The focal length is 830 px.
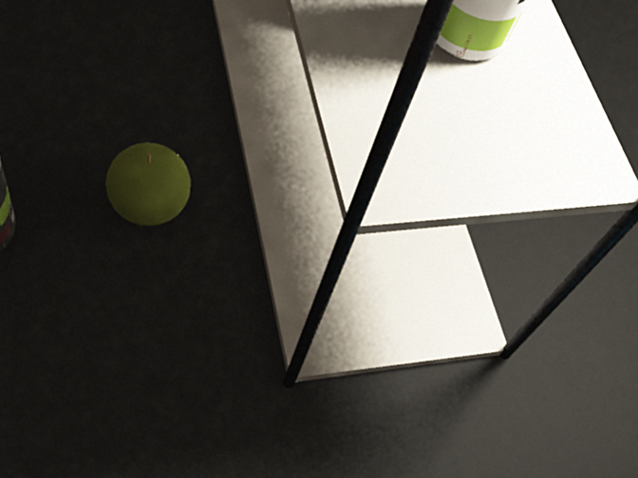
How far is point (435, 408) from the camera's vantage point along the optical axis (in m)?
0.626

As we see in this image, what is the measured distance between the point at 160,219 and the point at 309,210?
0.126 m

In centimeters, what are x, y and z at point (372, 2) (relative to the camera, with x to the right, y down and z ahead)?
(3.4, -14.9, 52.1)

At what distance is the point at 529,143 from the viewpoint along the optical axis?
0.482 meters

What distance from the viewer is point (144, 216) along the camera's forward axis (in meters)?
0.629

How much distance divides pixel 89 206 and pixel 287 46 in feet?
0.816

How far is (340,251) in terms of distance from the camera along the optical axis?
443mm

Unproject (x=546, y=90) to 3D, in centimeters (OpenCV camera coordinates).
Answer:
(13.8, -9.1, 50.7)

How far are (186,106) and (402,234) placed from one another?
22.4cm

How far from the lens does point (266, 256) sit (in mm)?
658

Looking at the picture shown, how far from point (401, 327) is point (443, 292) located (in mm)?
51

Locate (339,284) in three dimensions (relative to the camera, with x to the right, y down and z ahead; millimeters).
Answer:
(16, 36, 657)

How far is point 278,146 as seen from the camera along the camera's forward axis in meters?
0.717

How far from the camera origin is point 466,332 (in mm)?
655

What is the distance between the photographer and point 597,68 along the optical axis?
852 mm

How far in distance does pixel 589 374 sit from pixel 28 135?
1.642 feet

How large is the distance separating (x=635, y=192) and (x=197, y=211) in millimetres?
346

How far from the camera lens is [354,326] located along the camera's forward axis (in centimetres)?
64.0
